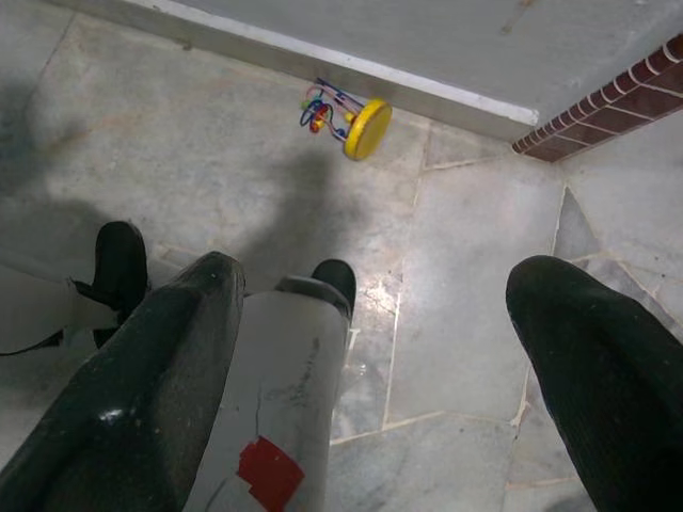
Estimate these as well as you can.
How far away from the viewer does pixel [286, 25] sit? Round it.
20 inches, roughly.
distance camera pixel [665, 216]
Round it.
24 inches.
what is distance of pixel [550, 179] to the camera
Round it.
I'd estimate 24 inches.
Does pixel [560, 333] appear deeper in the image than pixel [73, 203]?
No.
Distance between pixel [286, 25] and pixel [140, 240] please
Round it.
The distance is about 14 inches.
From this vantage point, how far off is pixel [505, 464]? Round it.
That's 24 inches.
